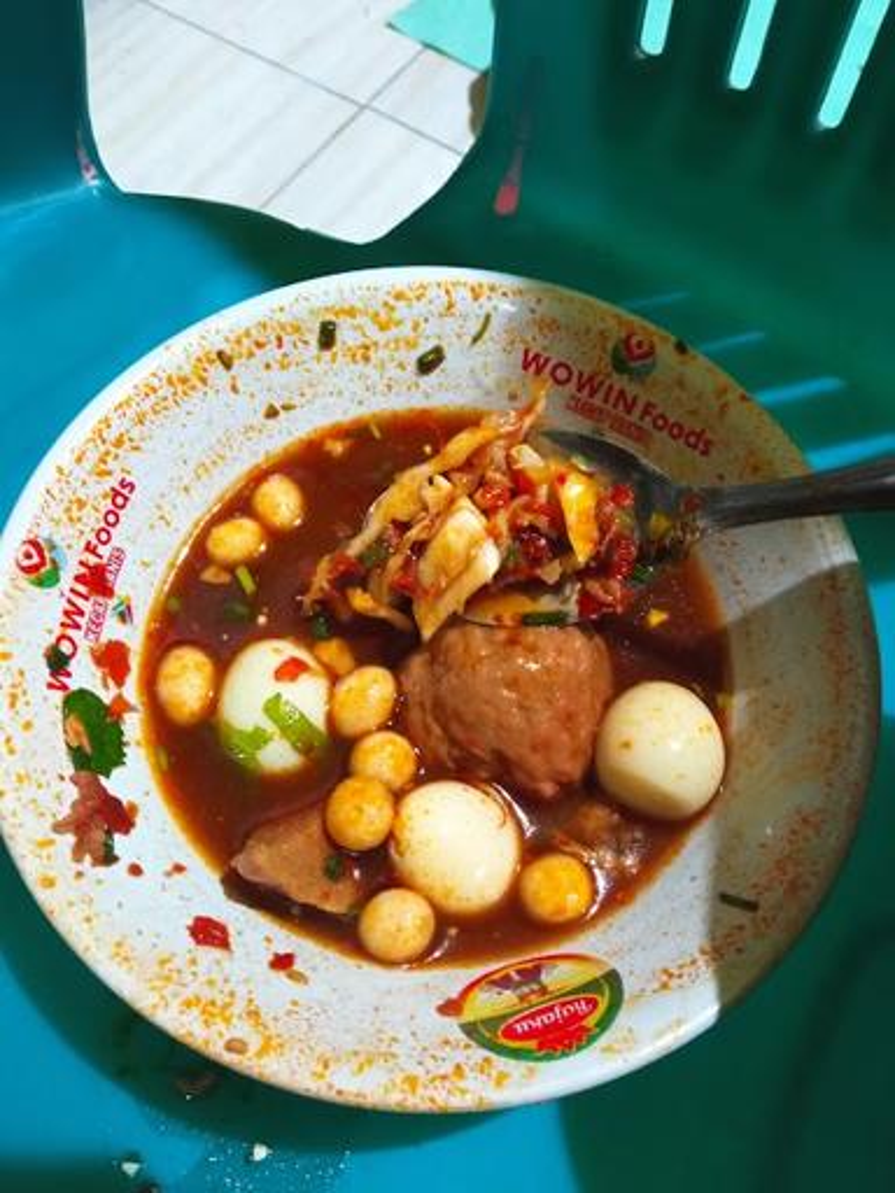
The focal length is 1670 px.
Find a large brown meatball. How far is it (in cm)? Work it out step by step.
Location: (509, 702)
Edge pixels: (404, 695), (602, 709)
Size in pixels = √((602 - 404)² + (709 - 695)²) = 198 px
Real size ≈ 4.7 cm
Depth = focal length × real size / size in pixels = 1670 × 4.7 / 198 = 39.6 cm
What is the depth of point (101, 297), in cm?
45.7
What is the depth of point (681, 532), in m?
0.392
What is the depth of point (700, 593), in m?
0.413
